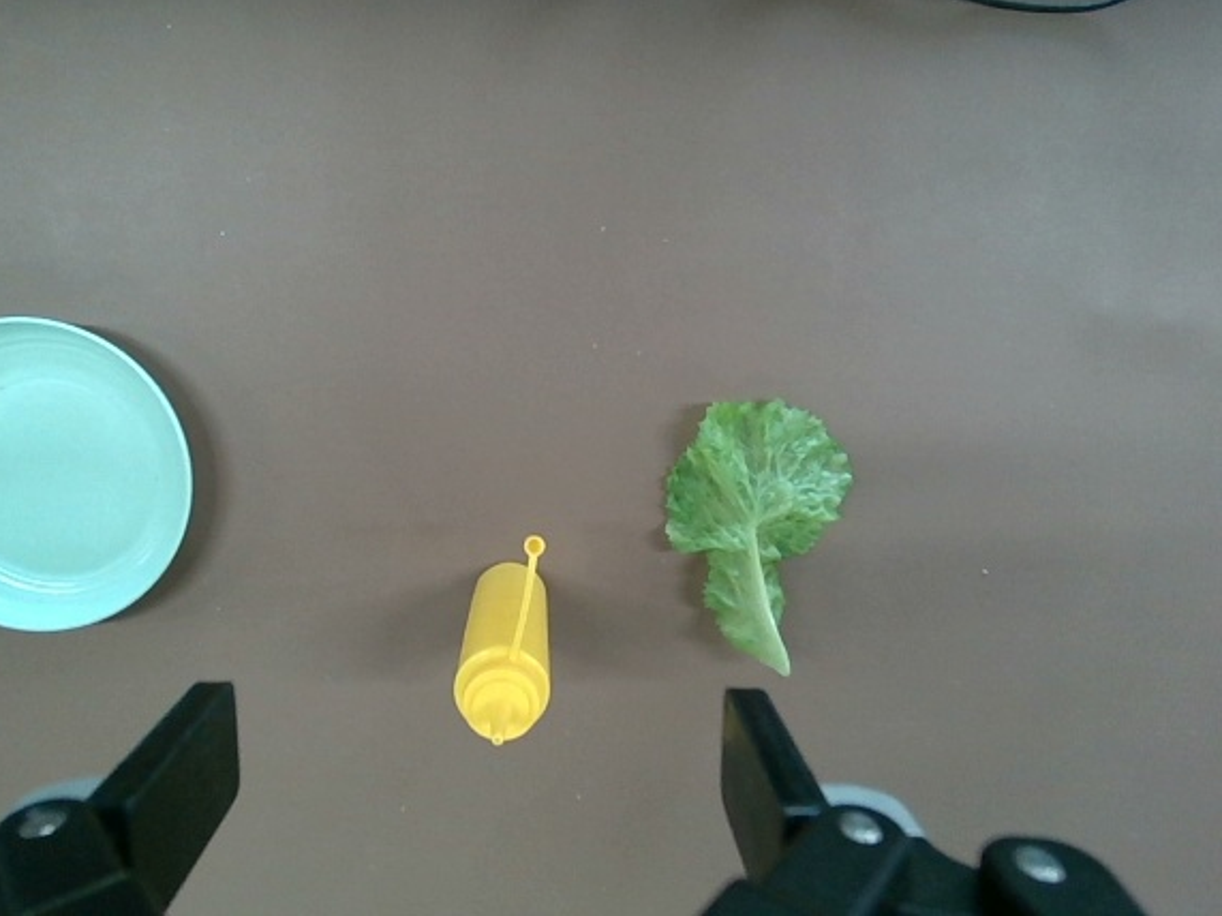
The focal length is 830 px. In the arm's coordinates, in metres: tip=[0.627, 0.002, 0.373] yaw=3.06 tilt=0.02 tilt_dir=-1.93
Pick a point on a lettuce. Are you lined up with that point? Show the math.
Lettuce: at (758, 486)
Where the gripper would land: (516, 443)
Gap right in the image ≈ 0.154 m
Gap up in the image ≈ -0.028 m
Image right, in the arm's axes = (cos(yaw), sin(yaw)) = (cos(3.06), sin(3.06)) = (-0.997, 0.082)
Image up, in the arm's axes = (-sin(yaw), cos(yaw)) = (-0.082, -0.997)
Move = gap right × image right + gap up × image up = 0.154 × (-0.997, 0.082) + (-0.028) × (-0.082, -0.997) = (-0.151, 0.041) m
Goal = tip + move = (0.627, 0.002) + (-0.151, 0.041) = (0.476, 0.043) m
Distance to move = √((-0.151)² + 0.041²) = 0.156 m
Lined up (within 0.02 m)? 0.156 ≥ 0.02, so no
